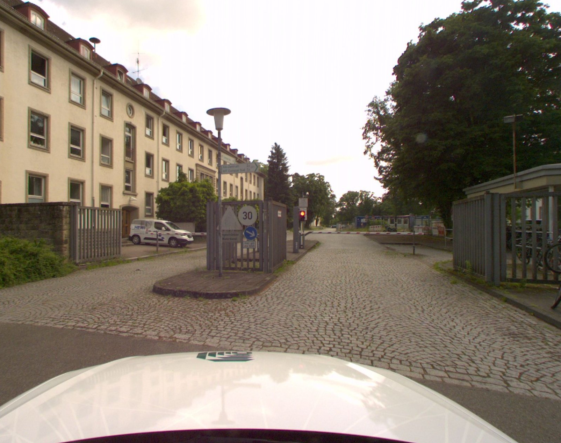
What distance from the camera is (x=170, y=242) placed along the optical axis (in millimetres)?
21339

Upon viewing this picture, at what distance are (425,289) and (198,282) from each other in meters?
5.46

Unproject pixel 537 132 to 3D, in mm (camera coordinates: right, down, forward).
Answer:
(17552, -6186, 27649)

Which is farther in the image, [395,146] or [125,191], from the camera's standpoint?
[395,146]

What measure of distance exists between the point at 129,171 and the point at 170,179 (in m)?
5.22

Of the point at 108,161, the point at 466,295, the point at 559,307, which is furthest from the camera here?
the point at 108,161

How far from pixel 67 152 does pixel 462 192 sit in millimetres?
30440

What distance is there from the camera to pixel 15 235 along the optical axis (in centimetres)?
1139

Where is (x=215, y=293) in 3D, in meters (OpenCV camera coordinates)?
(-1.35, 1.44, 6.72)

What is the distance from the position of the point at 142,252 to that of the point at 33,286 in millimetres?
9070

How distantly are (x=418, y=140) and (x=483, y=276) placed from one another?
1840 cm

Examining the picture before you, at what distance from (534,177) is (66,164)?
2456 cm

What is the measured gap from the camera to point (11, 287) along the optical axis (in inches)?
323

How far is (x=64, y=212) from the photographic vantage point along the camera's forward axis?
11.2m

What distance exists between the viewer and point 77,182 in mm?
20284

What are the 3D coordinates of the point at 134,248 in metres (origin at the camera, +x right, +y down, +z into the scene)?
(-8.70, 1.57, 18.81)

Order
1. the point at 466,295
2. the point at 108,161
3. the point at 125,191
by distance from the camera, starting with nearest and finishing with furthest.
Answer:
1. the point at 466,295
2. the point at 108,161
3. the point at 125,191

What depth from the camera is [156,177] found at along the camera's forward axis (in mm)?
29902

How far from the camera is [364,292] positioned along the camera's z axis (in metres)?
8.05

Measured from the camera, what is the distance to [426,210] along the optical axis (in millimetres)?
52736

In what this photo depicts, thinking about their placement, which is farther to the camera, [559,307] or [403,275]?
[403,275]

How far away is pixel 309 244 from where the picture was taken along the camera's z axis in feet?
76.4

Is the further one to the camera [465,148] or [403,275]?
[465,148]
